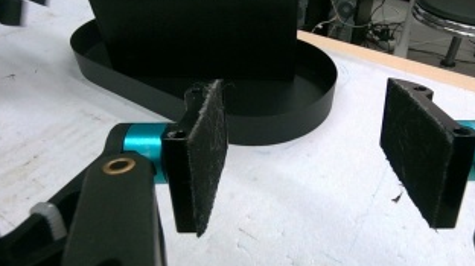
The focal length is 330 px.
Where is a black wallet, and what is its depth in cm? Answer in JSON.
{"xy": [201, 31], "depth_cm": 30.6}
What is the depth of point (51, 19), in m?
0.458
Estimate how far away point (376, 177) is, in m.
0.245
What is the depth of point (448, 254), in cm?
19.8
